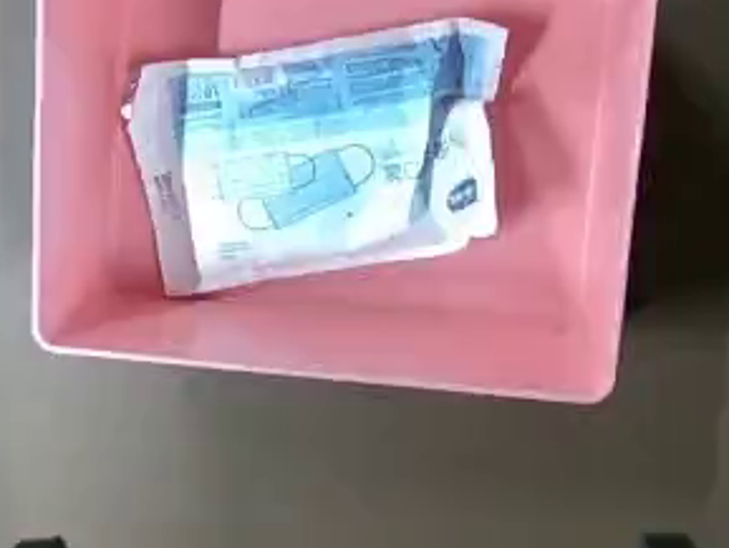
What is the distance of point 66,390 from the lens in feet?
2.195

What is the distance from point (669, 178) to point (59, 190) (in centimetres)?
36.0

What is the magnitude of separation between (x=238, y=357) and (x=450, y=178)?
0.525ft

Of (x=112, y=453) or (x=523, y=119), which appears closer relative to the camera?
(x=523, y=119)

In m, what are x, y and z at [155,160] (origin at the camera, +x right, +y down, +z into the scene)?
(-0.128, -0.071, 0.605)

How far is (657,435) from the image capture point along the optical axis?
2.063ft

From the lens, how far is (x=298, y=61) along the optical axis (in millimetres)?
578

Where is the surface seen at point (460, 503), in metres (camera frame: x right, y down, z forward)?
(0.064, 0.150, 0.655)

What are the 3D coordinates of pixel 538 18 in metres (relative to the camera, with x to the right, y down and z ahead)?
(0.106, -0.155, 0.577)

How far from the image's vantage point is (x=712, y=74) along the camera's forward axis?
1.882 ft

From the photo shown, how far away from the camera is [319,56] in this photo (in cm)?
57.7

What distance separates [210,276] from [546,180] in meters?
0.220

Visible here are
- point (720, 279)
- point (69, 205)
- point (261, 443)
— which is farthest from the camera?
point (261, 443)

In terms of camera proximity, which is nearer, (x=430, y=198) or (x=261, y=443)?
(x=430, y=198)

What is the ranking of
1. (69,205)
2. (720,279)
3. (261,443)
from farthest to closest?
(261,443), (720,279), (69,205)

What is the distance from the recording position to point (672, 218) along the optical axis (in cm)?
59.6

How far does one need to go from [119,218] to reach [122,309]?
59 mm

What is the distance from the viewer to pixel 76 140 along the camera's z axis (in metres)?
0.563

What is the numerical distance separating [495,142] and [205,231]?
189 mm

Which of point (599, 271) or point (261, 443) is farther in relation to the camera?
point (261, 443)

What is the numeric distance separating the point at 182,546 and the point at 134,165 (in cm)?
26.2

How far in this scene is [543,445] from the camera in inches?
25.16

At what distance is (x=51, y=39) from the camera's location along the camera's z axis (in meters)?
0.520
